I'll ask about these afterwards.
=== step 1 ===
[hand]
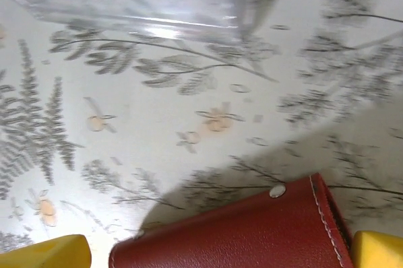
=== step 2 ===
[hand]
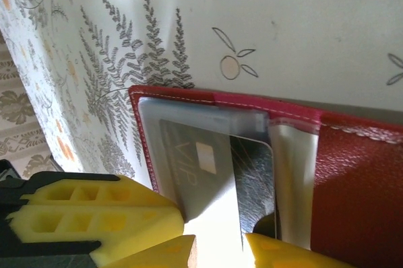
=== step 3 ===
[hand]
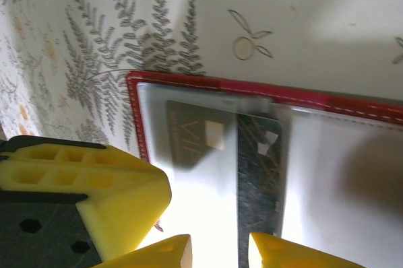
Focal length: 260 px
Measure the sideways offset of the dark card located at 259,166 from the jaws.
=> 1.5 centimetres right.
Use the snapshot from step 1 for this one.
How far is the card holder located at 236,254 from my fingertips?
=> Roughly 0.8 centimetres.
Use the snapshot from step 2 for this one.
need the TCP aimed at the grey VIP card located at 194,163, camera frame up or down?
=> Up.
